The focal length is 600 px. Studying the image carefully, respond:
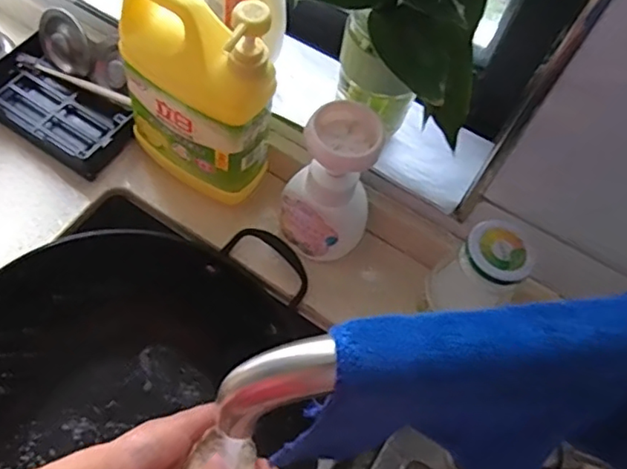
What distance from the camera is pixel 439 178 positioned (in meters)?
0.584

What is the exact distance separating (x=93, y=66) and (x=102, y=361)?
336 millimetres

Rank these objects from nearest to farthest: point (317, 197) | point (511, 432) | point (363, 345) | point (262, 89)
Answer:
point (363, 345) → point (511, 432) → point (262, 89) → point (317, 197)

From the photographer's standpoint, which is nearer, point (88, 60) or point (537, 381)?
point (537, 381)

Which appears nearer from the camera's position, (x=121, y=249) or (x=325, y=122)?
(x=325, y=122)

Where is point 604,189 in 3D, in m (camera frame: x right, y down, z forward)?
(0.215, -0.035, 0.475)

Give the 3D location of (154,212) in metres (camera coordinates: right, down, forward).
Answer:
(-0.174, -0.024, 0.639)

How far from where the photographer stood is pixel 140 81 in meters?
0.526

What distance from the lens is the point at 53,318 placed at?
59.9 centimetres

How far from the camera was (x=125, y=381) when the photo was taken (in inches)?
24.41

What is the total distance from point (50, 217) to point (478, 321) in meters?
0.487

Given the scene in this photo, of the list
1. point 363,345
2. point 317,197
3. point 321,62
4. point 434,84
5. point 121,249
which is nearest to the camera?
point 363,345

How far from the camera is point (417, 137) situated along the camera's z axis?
614 millimetres

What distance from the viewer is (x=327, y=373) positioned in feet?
0.819

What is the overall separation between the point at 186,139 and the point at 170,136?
0.029 m

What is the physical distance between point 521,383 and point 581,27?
0.797 feet

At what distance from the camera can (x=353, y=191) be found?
1.796 ft

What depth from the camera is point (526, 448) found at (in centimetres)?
34.4

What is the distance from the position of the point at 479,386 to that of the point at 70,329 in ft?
1.546

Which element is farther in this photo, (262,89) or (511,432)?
(262,89)

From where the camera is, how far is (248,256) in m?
0.614

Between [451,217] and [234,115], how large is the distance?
230mm

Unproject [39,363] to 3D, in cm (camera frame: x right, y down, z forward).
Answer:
(-27.7, 13.1, 59.2)
